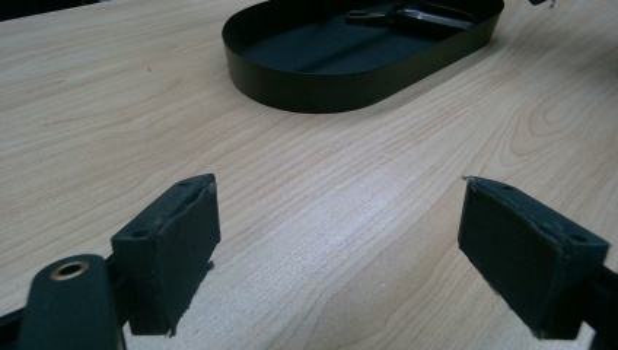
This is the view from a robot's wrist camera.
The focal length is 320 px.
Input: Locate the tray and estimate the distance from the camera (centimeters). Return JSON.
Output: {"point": [328, 80], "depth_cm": 21}
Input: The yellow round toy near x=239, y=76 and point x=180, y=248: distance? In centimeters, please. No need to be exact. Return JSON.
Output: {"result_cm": null}
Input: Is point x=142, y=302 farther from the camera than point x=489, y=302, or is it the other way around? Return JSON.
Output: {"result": "point x=489, y=302"}
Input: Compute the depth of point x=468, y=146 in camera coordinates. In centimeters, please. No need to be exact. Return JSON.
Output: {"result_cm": 20}
